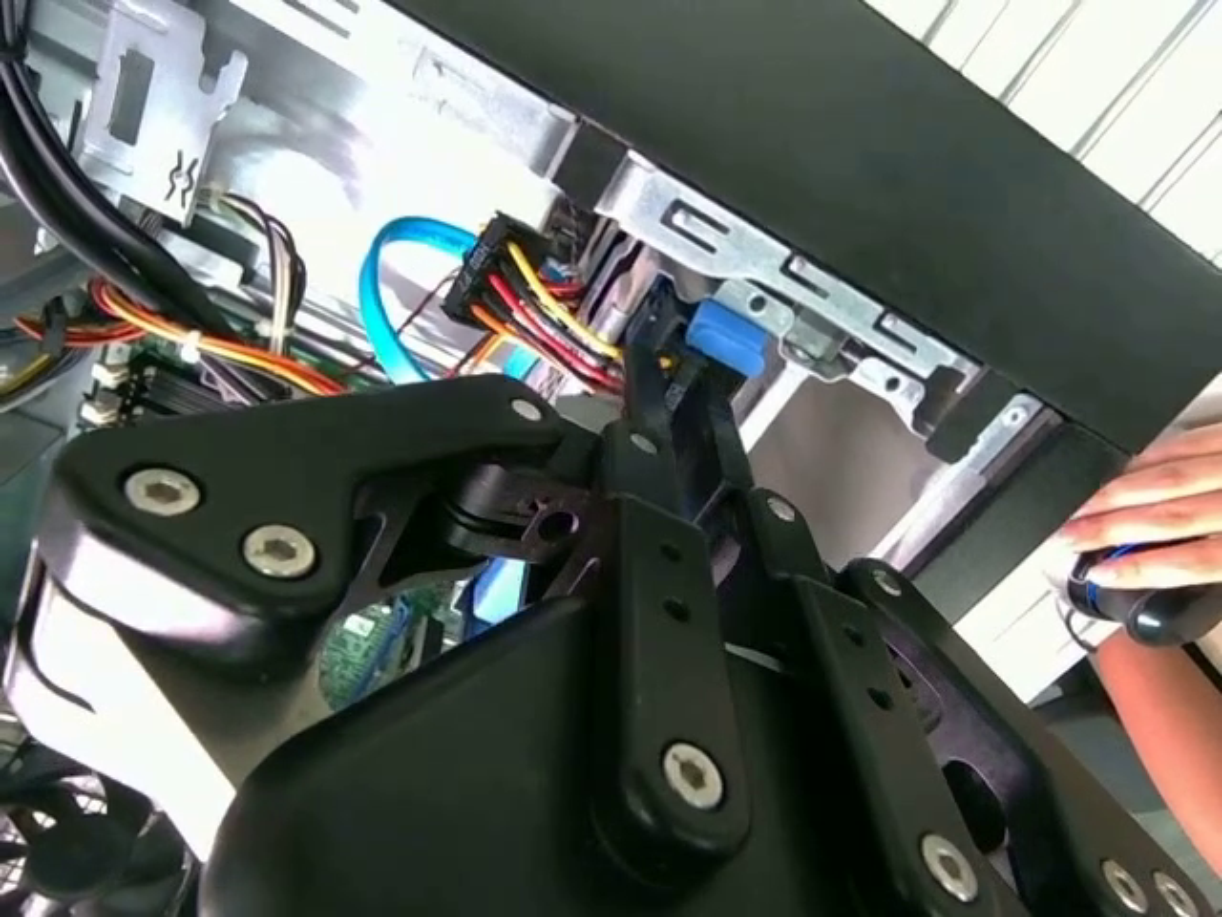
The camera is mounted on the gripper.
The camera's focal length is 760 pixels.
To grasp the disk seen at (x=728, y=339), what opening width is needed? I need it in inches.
about 0.4 inches
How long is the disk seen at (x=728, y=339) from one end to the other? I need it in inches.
about 0.7 inches
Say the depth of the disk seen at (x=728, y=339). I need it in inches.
about 6.0 inches
